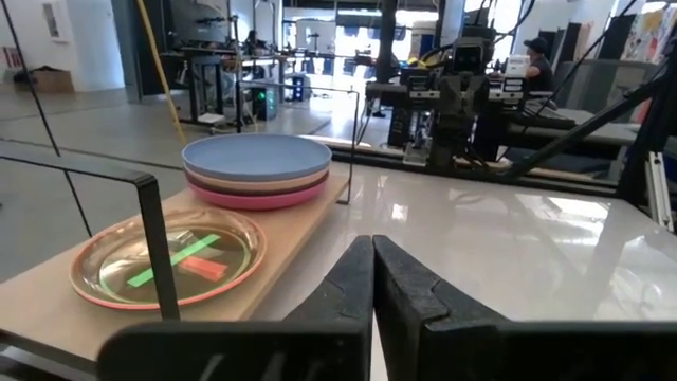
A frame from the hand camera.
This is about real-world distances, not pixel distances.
I'm wondering how far point column 525, row 295 is from point column 396, row 90.
=> about 30.3 inches
What's the z-distance of the pink plate at column 259, row 198 from the camera? Not visible? Then just say missing.
=> about 16.0 inches
